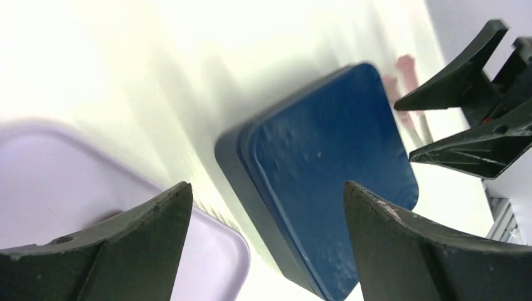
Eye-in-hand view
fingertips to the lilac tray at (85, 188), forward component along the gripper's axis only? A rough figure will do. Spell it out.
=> One inch
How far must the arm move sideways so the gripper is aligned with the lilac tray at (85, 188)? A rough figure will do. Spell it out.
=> Five inches left
